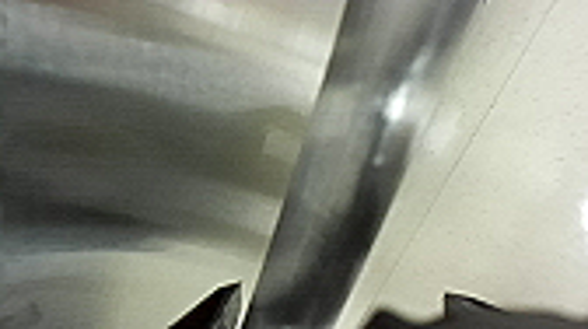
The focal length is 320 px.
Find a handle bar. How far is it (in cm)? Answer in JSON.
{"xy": [351, 176], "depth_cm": 11.2}
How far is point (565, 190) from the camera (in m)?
0.701
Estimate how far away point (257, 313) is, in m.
0.139
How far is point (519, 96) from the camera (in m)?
0.692
